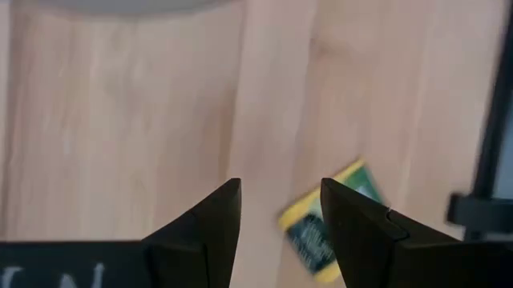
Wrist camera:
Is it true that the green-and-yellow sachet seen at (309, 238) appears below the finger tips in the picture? yes
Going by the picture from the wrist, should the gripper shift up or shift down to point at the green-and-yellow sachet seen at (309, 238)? down
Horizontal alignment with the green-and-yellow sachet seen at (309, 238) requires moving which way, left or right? right
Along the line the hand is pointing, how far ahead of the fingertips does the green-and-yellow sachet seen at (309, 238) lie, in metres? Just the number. 0.056
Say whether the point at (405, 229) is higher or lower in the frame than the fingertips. lower
